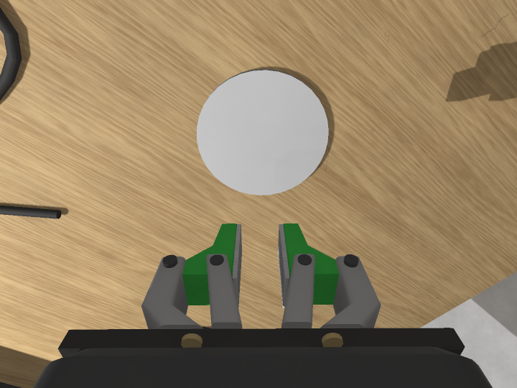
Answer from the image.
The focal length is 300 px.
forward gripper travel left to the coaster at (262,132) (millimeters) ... 99
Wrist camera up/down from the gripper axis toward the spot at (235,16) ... up
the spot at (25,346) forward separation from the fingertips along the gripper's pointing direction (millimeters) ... 105
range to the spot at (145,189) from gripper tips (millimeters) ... 140
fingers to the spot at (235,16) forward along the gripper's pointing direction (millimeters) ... 102
